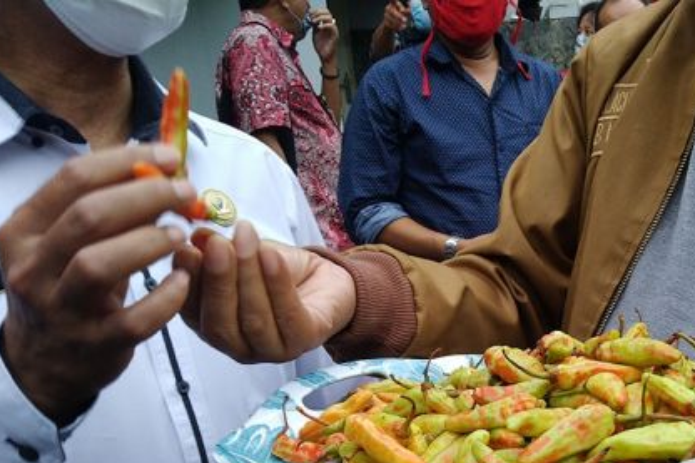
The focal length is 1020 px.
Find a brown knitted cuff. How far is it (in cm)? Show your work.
Location: (375, 308)
Opposite edges: (371, 251), (376, 356)
Size in the image = √((376 - 371)² + (356 - 251)²) = 105 px
Actual size ≈ 7.2 cm
Distance = focal length · actual size / size in the image = 1020 · 7.2 / 105 = 69.9 cm
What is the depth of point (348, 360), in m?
0.729
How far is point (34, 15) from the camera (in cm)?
62.7
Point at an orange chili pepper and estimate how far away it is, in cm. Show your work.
Location: (176, 117)
Opposite edges: (176, 69), (177, 178)
Size in the image = √((177 - 176)² + (178 - 69)²) = 109 px
Actual size ≈ 5.1 cm
Distance = focal length · actual size / size in the image = 1020 · 5.1 / 109 = 47.7 cm
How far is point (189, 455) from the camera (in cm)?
65.6
